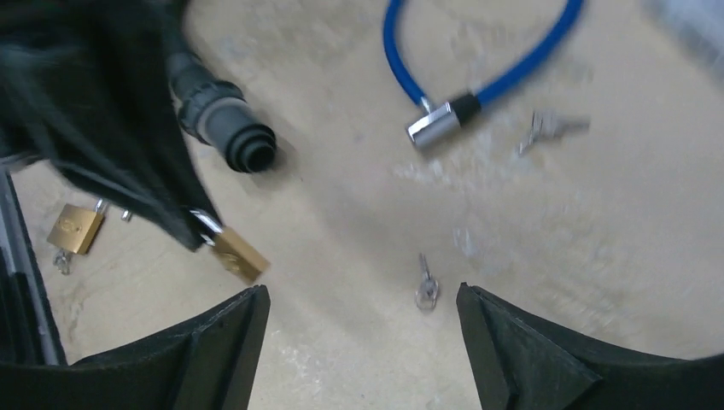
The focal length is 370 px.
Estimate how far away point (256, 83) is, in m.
0.426
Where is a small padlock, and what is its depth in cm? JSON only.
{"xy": [73, 231], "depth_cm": 43.1}
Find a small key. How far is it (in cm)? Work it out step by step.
Position in the image: (551, 125)
Endpoints: (543, 110), (554, 138)
Apparent span = √((554 - 543)² + (138 - 110)²) = 30 px
Real span ≈ 2.3 cm
Distance from the camera = focal length × real span / apparent span = 370 × 2.3 / 30 = 28.4 cm
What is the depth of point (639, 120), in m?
0.260
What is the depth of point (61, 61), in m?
0.129
